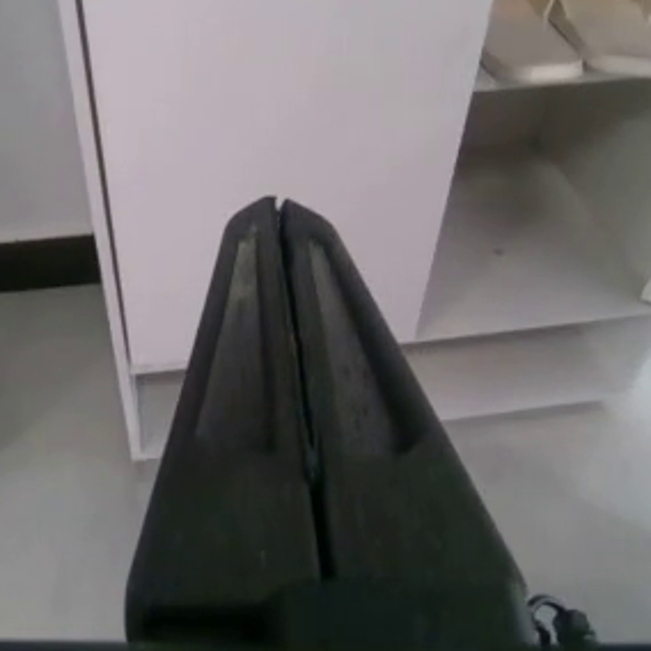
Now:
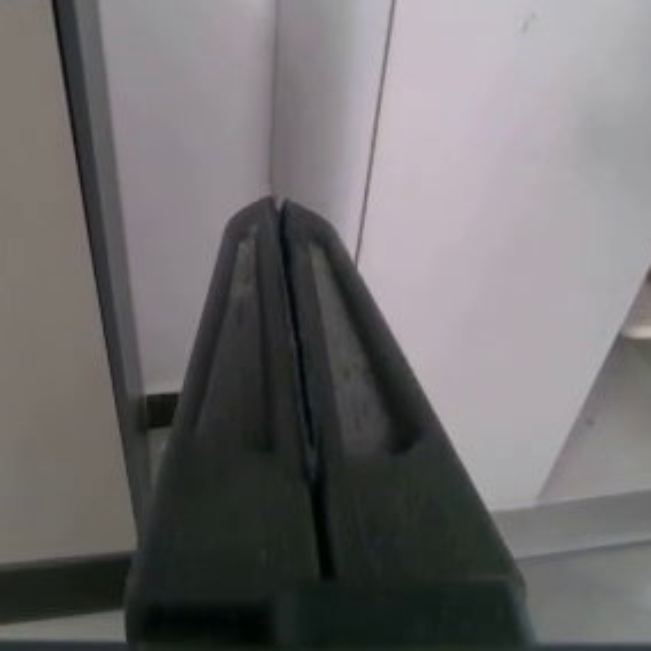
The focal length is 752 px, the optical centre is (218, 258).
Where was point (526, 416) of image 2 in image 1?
[380, 180]
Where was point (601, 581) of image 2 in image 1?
[514, 450]
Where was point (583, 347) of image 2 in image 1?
[442, 55]
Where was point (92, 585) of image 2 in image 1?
out of view
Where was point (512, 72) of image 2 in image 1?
out of view
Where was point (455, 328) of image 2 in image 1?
[246, 5]
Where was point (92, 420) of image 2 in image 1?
out of view
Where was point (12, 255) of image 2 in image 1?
out of view
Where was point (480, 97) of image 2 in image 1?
out of view
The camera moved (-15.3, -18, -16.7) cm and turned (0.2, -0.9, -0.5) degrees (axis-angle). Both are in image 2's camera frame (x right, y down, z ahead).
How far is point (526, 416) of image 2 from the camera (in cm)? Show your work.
Same point in image 1: (380, 180)
Lens distortion: small
With the camera's turn undone = (380, 180) rotated by (-0.2, 0.9, 0.5) degrees = (393, 184)
Disparity in y = 184 - 416 = -232 px
Pixels from centre = 184 - 258 = -74 px
Depth = (focal length · move down - pixels from centre · move ahead) / disparity = (752 · (-18) - (-74) · (-16.7)) / (-232) = (-13536 - 1235.8) / (-232) = -14771.8 / (-232) = 63.7 cm
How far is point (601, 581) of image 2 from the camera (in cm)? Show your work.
Same point in image 1: (514, 450)
Lens distortion: small
With the camera's turn undone = (514, 450) rotated by (-0.2, 0.9, 0.5) degrees = (526, 457)
Disparity in y = 457 - 581 = -124 px
Pixels from centre = 457 - 258 = 199 px
Depth = (focal length · move down - pixels from centre · move ahead) / disparity = (752 · (-18) - 199 · (-16.7)) / (-124) = (-13536 - (-3323.3)) / (-124) = -10212.7 / (-124) = 82.4 cm
